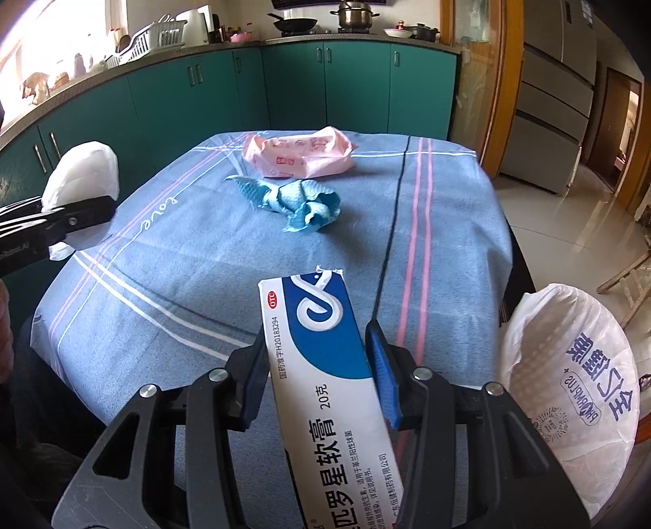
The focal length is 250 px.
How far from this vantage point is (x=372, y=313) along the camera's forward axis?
17.2 cm

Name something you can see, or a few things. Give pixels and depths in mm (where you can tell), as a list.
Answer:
- blue-and-white ointment box (322, 366): 94 mm
- white plastic bag (578, 391)

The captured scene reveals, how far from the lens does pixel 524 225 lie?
98.9 cm

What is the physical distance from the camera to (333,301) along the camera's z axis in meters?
0.11

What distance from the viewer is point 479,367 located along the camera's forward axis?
0.434 feet

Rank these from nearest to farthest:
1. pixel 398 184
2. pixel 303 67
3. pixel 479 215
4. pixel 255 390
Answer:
1. pixel 255 390
2. pixel 479 215
3. pixel 398 184
4. pixel 303 67

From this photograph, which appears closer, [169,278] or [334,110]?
[169,278]

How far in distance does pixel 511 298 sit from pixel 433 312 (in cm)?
81.5

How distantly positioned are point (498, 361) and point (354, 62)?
1700mm

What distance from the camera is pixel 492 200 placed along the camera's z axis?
0.23 metres

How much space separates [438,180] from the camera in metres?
0.26

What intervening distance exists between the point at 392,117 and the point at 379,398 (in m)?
1.75

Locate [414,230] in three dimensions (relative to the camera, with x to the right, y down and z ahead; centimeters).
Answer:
(8.9, -3.2, 22.9)

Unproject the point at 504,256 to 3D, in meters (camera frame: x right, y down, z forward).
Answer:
(0.190, -0.008, 0.211)

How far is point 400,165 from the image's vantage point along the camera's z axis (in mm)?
298

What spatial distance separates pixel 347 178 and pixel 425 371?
25.4 centimetres

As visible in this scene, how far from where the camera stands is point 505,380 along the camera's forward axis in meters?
0.13

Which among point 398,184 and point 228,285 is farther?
point 398,184
